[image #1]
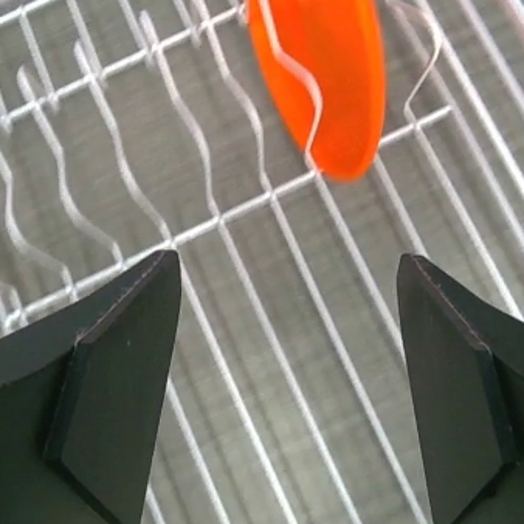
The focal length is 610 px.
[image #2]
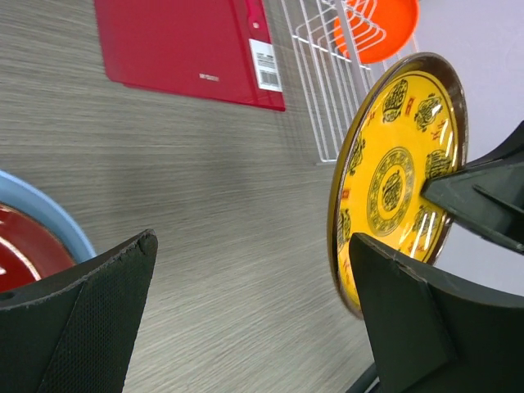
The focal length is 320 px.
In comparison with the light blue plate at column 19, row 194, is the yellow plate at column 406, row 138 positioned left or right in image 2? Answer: right
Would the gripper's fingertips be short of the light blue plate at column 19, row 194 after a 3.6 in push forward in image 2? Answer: no
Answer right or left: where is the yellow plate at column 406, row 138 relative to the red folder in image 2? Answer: right
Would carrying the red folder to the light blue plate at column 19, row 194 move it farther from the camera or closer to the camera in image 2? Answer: closer
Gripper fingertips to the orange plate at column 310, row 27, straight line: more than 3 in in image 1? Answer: yes
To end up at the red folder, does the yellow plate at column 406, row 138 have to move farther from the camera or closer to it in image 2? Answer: farther
